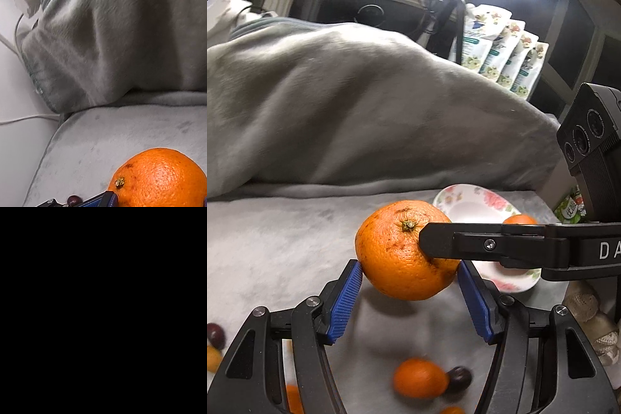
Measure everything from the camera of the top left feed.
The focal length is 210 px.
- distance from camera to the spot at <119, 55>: 24.6 cm.
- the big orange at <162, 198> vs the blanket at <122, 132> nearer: The big orange.
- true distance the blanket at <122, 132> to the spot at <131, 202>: 20.3 cm.
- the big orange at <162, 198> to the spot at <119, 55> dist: 18.0 cm.
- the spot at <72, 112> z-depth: 45.8 cm.
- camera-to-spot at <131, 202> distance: 11.1 cm.
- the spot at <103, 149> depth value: 32.3 cm.
